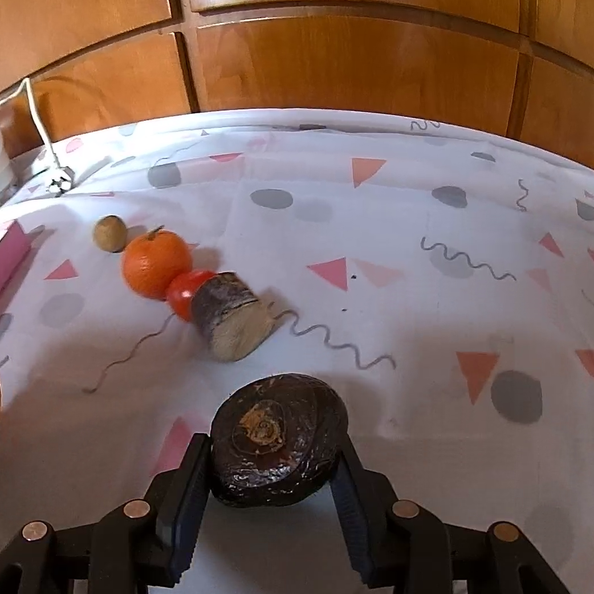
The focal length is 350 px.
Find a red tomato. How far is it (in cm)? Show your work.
Location: (186, 293)
Edges: (175, 313), (197, 270)
Span in pixels = √((197 − 175)² + (313 − 270)²) = 48 px
True span ≈ 2.4 cm
Depth = focal length × true span / span in pixels = 350 × 2.4 / 48 = 17.5 cm
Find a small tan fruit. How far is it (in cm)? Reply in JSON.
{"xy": [109, 233], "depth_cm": 21.0}
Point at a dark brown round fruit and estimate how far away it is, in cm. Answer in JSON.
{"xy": [277, 439], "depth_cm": 10.4}
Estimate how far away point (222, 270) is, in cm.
20.0
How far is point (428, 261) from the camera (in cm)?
19.6
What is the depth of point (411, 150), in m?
0.288
